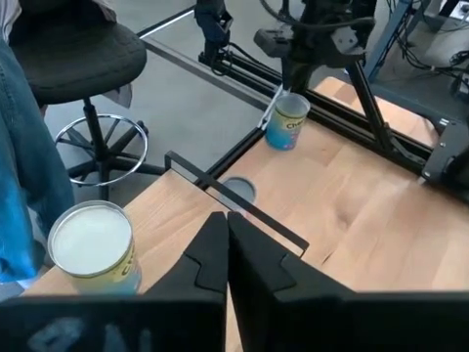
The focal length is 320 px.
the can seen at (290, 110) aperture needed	63 mm.
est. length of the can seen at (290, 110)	113 mm.
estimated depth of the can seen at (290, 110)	590 mm.
